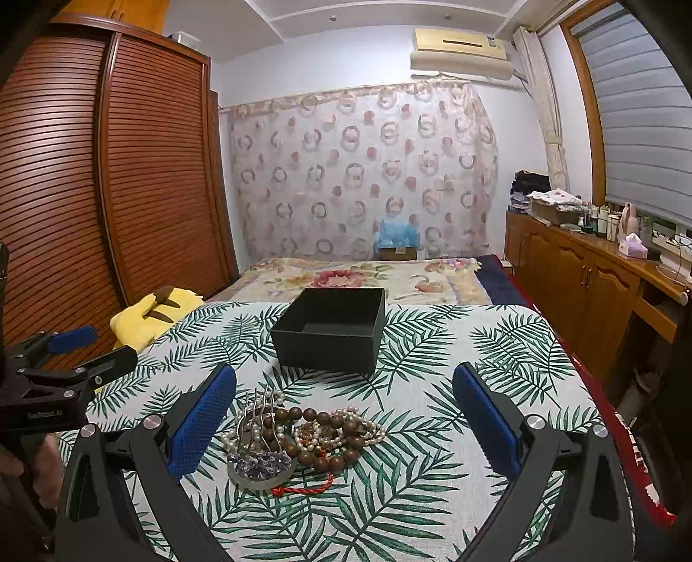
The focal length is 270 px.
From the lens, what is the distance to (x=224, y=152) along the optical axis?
204.2 cm

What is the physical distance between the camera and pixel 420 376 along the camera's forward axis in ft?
0.969

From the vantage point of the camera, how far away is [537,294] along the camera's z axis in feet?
4.933

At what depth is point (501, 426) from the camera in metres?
0.065

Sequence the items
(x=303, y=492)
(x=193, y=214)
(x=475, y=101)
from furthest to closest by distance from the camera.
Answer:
(x=475, y=101)
(x=193, y=214)
(x=303, y=492)

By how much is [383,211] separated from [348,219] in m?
0.307

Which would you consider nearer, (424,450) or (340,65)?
(424,450)

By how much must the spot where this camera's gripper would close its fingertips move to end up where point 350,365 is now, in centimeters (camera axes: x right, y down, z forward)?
(0.6, 5.2, 18.0)

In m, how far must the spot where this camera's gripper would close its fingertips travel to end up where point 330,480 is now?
0.137

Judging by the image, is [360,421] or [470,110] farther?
[470,110]

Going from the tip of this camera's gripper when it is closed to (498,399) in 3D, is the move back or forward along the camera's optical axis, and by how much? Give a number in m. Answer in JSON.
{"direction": "back", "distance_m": 0.052}

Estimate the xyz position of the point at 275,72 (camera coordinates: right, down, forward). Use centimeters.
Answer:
(-62.3, -197.5, 174.5)

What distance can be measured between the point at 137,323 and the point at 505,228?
251.9 cm

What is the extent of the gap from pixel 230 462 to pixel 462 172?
2.271m

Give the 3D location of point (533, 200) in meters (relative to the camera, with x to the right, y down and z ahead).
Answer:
(1.323, -0.636, 1.451)

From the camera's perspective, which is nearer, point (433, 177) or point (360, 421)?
point (360, 421)

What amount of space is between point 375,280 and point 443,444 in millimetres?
1138

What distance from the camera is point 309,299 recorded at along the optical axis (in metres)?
0.422

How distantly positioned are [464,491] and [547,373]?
192 mm

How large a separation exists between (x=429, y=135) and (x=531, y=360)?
2084mm

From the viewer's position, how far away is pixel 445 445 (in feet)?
0.666

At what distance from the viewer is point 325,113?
1.853 m

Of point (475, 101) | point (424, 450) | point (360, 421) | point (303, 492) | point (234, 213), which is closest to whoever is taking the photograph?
point (303, 492)

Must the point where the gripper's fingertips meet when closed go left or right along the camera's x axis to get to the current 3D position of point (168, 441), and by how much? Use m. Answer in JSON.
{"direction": "left", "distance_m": 0.055}

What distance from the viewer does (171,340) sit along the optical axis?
41.5 cm

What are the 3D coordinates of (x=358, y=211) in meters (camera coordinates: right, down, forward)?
(0.118, -0.670, 2.163)

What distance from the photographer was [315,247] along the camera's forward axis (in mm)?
2335
